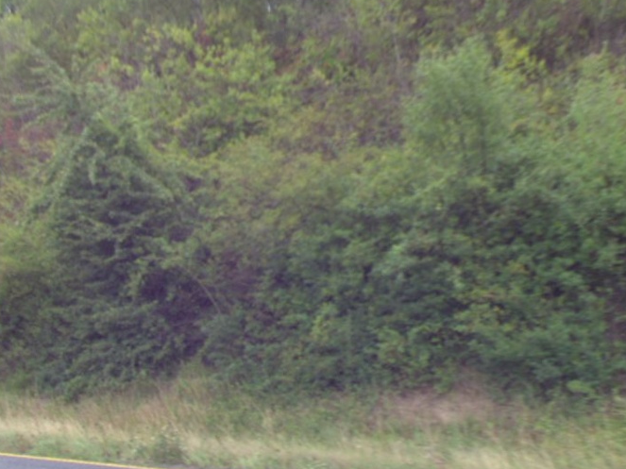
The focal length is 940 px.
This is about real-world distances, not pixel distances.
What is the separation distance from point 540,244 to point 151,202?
7.28 meters

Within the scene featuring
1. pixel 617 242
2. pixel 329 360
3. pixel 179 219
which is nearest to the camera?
pixel 617 242

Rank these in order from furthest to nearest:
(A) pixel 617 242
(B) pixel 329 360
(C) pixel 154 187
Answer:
(C) pixel 154 187 → (B) pixel 329 360 → (A) pixel 617 242

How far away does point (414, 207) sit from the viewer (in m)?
14.2

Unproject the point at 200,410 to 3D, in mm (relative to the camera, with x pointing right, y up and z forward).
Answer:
(-1877, -2827, 15356)

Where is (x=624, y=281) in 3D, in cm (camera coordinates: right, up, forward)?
(427, -66, 1350)

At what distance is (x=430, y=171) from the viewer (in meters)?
14.0

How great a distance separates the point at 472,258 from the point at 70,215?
7.66m

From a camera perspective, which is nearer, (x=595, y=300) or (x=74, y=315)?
(x=595, y=300)

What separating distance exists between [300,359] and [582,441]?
518 centimetres

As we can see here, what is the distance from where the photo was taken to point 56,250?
58.2 ft

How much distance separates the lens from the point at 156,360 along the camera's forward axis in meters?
16.9

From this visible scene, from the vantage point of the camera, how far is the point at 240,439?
1423cm

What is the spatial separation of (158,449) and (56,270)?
6.06 m

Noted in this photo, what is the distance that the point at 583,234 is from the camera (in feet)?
42.4

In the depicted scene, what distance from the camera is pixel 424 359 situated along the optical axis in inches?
533

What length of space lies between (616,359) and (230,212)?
8142mm

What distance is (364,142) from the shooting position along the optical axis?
18.1m

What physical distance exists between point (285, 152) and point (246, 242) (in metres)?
2.54

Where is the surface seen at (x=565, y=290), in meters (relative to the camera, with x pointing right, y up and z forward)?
(3.57, -0.79, 13.87)

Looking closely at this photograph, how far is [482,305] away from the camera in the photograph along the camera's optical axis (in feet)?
42.6

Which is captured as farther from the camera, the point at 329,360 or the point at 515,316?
the point at 329,360

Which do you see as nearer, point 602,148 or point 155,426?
point 602,148
